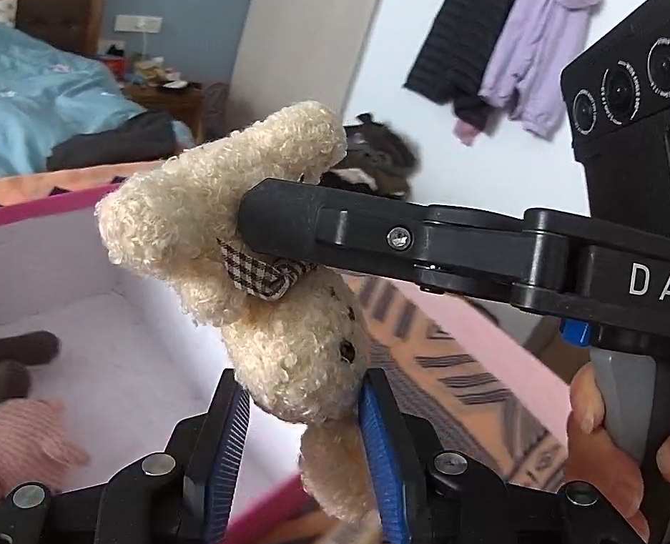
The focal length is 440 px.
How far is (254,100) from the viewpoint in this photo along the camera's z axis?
7.237 feet

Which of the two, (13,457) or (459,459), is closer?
(459,459)

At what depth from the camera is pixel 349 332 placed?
4.33 inches

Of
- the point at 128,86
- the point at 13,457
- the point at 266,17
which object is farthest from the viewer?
the point at 266,17

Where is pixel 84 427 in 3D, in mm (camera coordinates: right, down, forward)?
(-161, 102, 240)

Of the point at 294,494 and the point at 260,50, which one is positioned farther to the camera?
the point at 260,50

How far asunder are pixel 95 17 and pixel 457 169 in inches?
66.07

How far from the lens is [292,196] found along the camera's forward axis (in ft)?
0.32

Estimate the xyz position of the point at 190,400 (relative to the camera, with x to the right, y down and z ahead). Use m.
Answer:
(-0.101, 0.092, 0.291)

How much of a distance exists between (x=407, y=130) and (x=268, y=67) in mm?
897

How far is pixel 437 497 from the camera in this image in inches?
2.84

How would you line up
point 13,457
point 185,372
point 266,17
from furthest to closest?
point 266,17, point 185,372, point 13,457

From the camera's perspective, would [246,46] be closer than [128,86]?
No

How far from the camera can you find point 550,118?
1201 mm

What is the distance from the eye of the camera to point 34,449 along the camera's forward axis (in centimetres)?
16.7

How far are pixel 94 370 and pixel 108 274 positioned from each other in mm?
87

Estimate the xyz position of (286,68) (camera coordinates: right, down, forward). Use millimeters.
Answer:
(-228, -1003, 1997)

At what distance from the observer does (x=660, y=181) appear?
10.5cm

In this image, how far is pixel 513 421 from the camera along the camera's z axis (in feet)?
1.26

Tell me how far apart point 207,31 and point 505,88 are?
160.6 cm

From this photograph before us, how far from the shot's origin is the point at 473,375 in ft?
1.36

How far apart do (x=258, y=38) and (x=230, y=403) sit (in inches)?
93.75

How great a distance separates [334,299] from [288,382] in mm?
24
